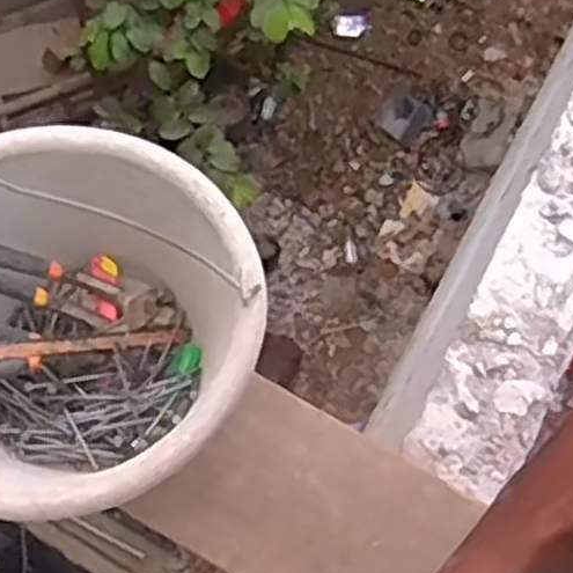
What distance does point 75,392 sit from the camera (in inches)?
26.78

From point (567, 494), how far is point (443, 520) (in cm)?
29.5

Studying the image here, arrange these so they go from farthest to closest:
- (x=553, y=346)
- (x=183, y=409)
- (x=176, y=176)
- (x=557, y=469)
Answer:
(x=553, y=346) > (x=183, y=409) > (x=176, y=176) > (x=557, y=469)

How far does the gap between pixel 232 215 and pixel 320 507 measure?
240 mm

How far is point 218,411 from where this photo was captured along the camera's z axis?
567 millimetres

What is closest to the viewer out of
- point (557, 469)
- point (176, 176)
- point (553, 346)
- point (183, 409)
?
point (557, 469)

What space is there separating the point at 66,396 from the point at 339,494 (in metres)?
0.217

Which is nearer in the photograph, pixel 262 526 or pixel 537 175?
pixel 262 526

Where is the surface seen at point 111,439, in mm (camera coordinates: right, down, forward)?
(-127, 111, 674)

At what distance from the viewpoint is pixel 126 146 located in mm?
619

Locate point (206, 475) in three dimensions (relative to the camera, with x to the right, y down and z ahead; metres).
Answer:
(-0.061, 0.144, 0.702)

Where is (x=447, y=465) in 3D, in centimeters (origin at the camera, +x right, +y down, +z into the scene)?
(13.7, 15.3, 78.5)

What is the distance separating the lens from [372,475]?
2.325 ft

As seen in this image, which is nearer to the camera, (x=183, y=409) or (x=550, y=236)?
(x=183, y=409)

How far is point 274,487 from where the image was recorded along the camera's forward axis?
702 mm

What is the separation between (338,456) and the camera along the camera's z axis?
712 mm

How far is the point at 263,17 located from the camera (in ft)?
8.849

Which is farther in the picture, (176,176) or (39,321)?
(39,321)

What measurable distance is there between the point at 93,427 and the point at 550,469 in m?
0.356

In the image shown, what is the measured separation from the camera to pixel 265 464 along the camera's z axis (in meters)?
0.706

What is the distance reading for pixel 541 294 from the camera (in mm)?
846

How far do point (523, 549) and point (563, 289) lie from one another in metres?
0.465

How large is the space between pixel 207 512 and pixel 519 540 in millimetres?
326
